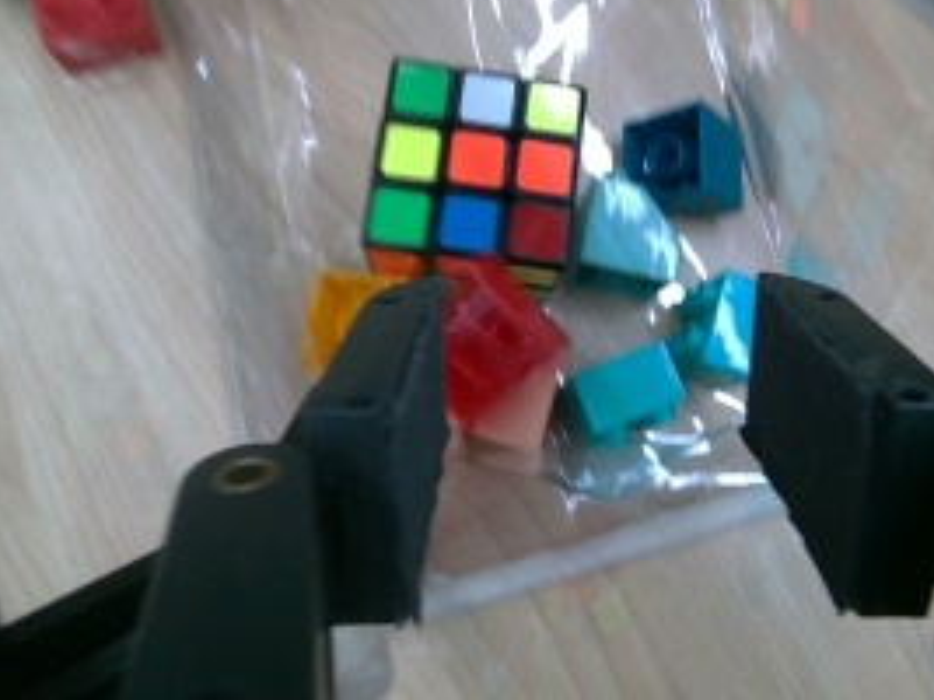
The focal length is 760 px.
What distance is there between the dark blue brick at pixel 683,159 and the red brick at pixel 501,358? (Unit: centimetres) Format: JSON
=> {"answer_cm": 10.0}
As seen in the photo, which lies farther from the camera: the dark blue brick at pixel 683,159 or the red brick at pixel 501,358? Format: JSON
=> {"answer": "dark blue brick"}
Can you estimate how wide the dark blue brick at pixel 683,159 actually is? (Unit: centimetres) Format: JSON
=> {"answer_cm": 4.1}
